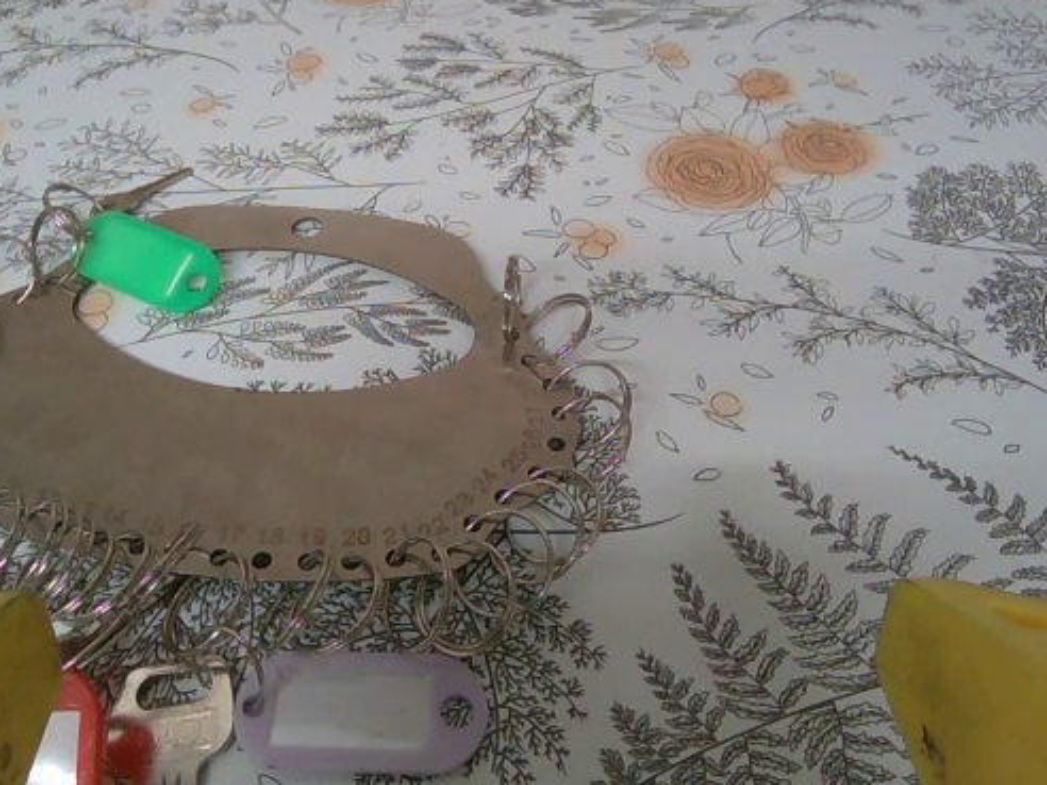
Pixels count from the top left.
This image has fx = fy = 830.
> If a line-scan sensor read this frame column by column starting from the right edge, which would it capture first, the green tag located at (x=143, y=260) or the purple tag located at (x=356, y=717)?
The purple tag.
> To centre the red tag located at (x=75, y=760) in the photo, should the camera be panned right or left?
Left.
> Which side edge of the frame is the red tag located at (x=75, y=760) closest to: left or right?
Left.
> If a scanner read the photo column by column starting from the left, which would it reach first: the green tag located at (x=143, y=260) or the purple tag located at (x=356, y=717)?
The green tag.
